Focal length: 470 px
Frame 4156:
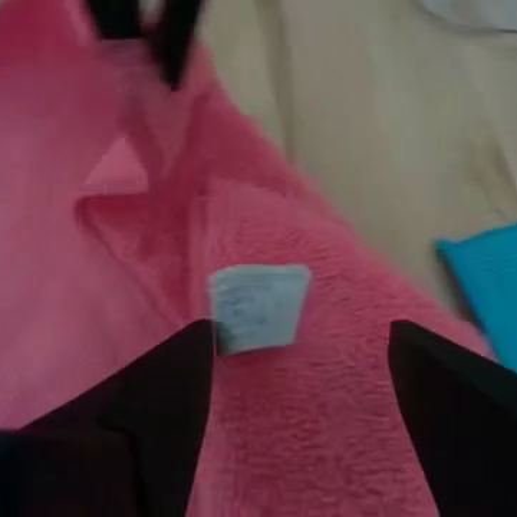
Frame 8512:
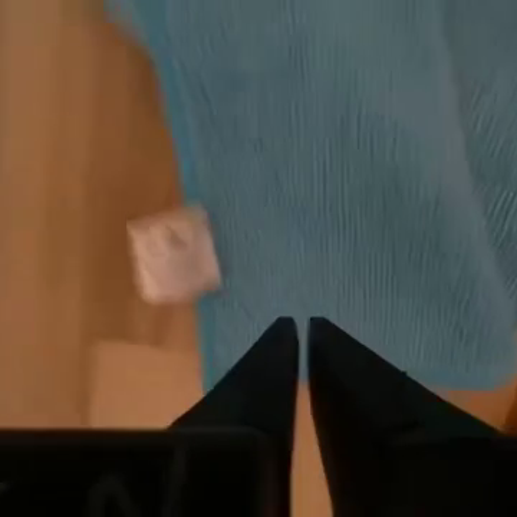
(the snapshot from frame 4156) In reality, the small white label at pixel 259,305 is 24 mm wide.
